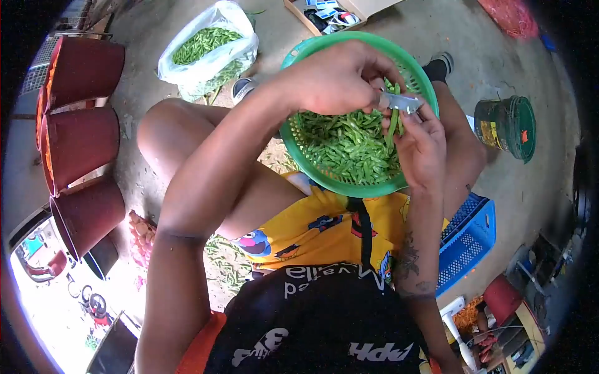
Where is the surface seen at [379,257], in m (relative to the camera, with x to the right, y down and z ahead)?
(0.168, 0.137, 0.346)

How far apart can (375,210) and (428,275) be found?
0.639 feet

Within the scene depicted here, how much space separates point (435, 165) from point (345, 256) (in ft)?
0.70

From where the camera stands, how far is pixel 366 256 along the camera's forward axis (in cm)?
34.1

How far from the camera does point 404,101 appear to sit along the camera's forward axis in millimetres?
185

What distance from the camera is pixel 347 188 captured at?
338 millimetres

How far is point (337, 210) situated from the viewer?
43.1 centimetres

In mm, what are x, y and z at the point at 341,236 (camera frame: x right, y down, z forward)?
(85, 87, 349)

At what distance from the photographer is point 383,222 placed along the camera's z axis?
1.254ft

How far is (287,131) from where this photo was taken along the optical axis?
1.038 ft

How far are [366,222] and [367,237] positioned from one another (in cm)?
3.3

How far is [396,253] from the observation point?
0.33m

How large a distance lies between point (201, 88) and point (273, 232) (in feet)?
2.00

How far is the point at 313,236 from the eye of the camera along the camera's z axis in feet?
1.16

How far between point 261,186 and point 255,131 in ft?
0.60

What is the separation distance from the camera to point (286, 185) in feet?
1.32

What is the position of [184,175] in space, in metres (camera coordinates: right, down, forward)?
(-0.131, -0.017, 0.195)

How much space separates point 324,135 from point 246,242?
251mm
